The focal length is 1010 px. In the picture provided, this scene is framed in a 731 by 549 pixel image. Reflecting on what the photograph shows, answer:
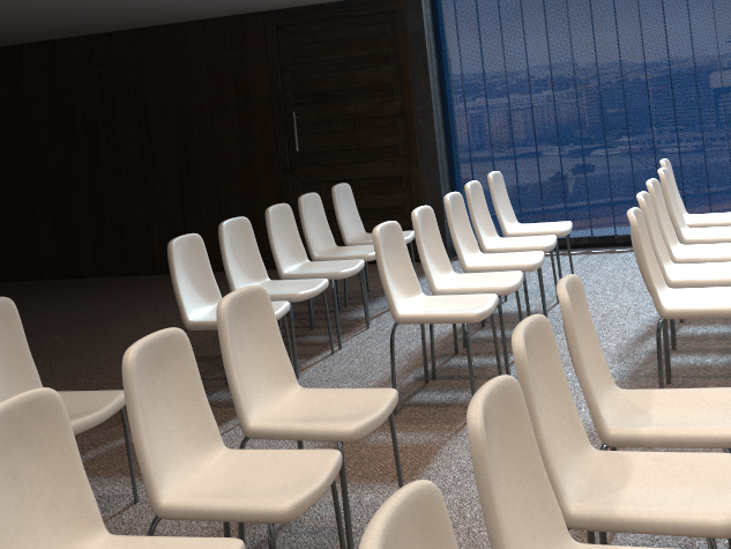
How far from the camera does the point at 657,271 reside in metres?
5.00

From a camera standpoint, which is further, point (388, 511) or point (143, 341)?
point (143, 341)

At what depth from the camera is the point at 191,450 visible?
11.1 feet

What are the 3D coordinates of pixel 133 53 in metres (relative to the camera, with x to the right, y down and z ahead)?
(-2.33, -2.18, 9.97)

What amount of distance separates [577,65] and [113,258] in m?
5.02

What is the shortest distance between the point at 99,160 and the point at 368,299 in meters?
3.83

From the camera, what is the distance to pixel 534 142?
903 centimetres

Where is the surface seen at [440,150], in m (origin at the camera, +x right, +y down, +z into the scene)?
(0.68, -1.11, 9.21)

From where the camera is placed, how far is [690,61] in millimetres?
8415

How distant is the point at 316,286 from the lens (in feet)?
20.4

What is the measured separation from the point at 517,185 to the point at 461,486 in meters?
5.23

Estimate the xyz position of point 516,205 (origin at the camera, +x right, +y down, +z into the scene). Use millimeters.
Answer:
(1370, -619, 9214)

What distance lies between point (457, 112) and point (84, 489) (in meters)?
6.80

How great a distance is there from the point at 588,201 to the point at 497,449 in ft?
22.5

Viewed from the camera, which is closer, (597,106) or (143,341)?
(143,341)

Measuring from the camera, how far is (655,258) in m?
5.01

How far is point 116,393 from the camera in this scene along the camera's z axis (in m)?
4.32

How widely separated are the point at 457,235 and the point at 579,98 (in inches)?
117

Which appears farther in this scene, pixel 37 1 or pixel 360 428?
pixel 37 1

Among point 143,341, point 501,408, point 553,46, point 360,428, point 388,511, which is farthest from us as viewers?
point 553,46

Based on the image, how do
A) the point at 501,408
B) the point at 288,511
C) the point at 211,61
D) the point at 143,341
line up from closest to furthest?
the point at 501,408, the point at 288,511, the point at 143,341, the point at 211,61

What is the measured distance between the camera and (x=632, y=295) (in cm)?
714

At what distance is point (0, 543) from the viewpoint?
103 inches
